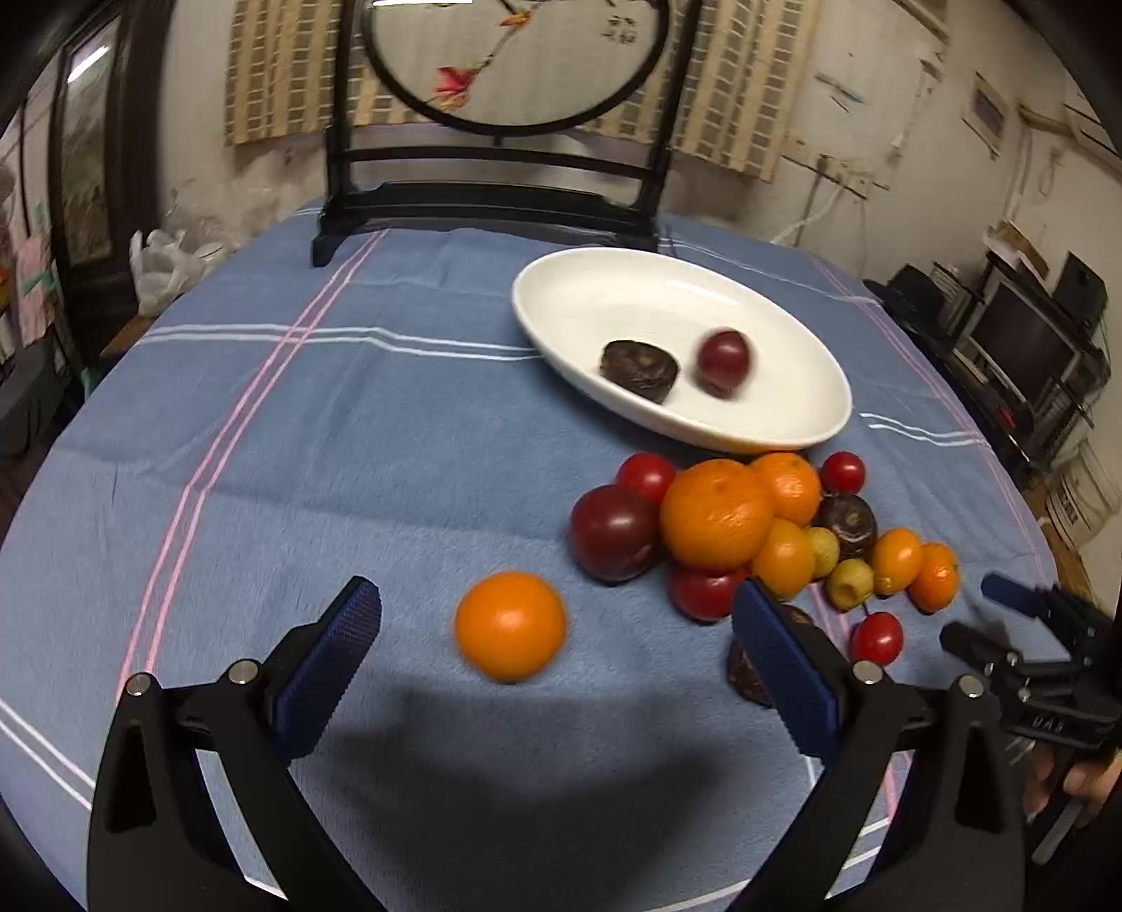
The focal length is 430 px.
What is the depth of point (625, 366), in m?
0.236
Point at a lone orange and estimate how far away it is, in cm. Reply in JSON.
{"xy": [510, 625], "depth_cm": 12.8}
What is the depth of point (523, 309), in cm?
25.7
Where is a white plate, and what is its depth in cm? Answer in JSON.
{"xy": [793, 365], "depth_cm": 31.4}
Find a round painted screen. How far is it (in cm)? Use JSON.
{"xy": [491, 204], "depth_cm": 39.9}
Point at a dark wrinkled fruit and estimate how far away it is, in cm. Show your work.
Pixel: (639, 370)
Opposite edges: (603, 351), (674, 383)
Apparent span = √((674 − 603)² + (383 − 351)²) = 78 px
Real span ≈ 4.5 cm
Depth = focal length × real span / apparent span = 430 × 4.5 / 78 = 24.8 cm
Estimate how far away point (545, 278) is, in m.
0.314
